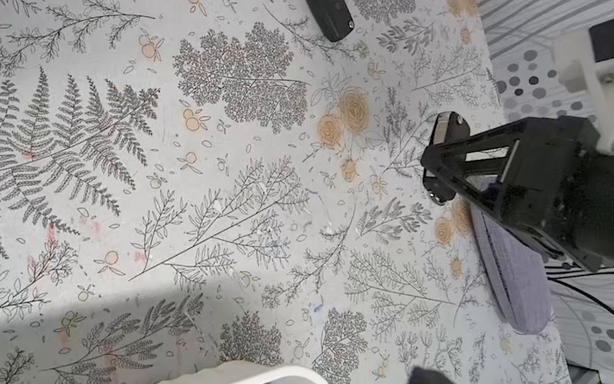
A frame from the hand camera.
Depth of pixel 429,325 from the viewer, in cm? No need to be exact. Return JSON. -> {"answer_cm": 49}
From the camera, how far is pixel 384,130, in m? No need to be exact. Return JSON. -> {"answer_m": 0.47}
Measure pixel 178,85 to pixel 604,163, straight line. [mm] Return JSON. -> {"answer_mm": 266}
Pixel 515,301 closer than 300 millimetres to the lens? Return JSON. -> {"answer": false}
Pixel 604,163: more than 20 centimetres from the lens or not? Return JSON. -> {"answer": true}
